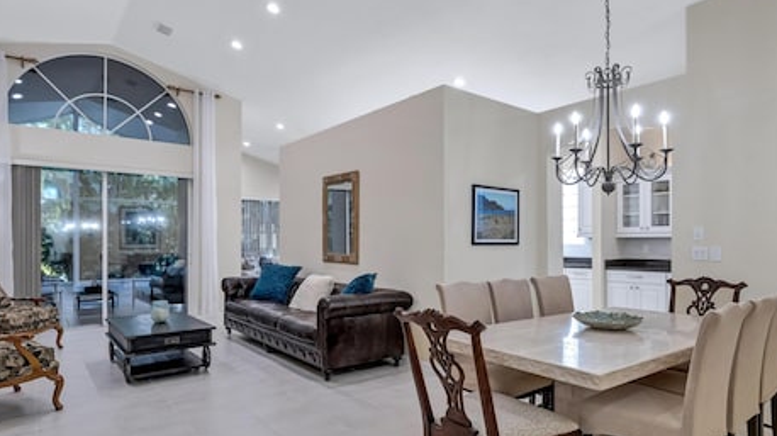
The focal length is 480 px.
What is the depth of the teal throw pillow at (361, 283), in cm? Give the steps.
Opposite edges: (342, 289), (374, 288)
Real size ≈ 31.4 cm
Size in the image = √((374 − 342)² + (289 − 288)²) = 32 px
Depth = focal length × real size ÷ size in the image = 480 × 31.4 ÷ 32 = 471.0 cm
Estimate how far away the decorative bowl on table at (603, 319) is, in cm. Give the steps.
Opposite edges: (573, 316), (642, 321)
Real size ≈ 37.6 cm
Size in the image = √((642 − 573)² + (321 − 316)²) = 69 px
Depth = focal length × real size ÷ size in the image = 480 × 37.6 ÷ 69 = 261.6 cm
